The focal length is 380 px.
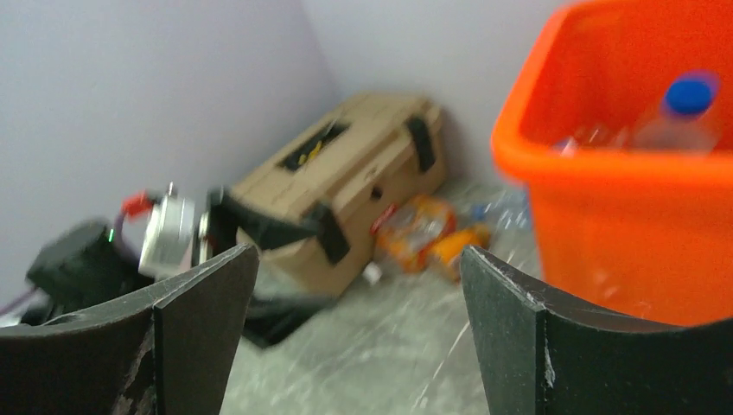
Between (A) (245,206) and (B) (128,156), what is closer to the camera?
(A) (245,206)

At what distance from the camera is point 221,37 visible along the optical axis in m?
0.733

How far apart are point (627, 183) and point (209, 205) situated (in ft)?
1.108

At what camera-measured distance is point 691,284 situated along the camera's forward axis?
9.87 inches

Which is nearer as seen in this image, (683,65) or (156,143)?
(683,65)

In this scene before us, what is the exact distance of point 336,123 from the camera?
0.764 meters

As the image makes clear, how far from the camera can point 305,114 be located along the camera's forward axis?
0.911 m

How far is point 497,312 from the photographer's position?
0.351ft

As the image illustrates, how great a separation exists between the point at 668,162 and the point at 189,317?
232 millimetres

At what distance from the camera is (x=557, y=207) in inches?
10.17

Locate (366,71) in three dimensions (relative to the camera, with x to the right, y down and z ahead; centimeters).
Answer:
(-1.4, -30.3, 84.5)

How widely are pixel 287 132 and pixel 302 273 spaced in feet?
1.344

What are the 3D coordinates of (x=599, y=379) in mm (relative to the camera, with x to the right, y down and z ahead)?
(37, 28, 60)

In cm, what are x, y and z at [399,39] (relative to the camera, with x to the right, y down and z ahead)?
(5.2, -32.5, 72.9)

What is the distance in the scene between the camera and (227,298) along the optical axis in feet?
0.394

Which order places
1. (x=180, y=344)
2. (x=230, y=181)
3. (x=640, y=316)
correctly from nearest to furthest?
(x=180, y=344), (x=640, y=316), (x=230, y=181)

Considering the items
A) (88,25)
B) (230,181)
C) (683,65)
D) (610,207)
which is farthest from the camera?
(230,181)

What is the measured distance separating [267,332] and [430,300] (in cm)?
34.7

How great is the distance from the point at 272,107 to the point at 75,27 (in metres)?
0.362

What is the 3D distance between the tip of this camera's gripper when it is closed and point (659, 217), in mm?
194

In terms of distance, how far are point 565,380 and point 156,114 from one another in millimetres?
774

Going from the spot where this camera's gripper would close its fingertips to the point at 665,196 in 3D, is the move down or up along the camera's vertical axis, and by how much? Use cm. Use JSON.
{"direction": "up", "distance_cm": 2.4}

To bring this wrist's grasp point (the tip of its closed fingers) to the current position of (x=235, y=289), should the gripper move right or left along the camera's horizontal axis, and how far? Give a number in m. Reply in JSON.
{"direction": "left", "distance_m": 0.041}

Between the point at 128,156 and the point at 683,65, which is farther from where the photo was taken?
the point at 128,156

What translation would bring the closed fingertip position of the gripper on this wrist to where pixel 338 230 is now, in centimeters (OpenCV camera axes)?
(-5.1, 2.1, 46.3)

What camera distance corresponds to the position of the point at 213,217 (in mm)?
357

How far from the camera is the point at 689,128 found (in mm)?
304
